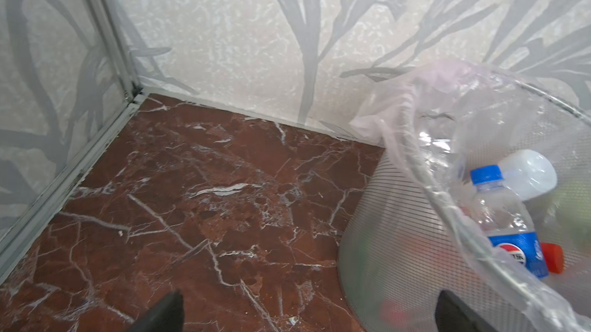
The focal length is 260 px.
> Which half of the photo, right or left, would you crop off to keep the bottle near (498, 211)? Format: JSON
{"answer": "left"}
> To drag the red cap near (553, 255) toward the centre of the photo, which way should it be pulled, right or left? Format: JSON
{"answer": "left"}
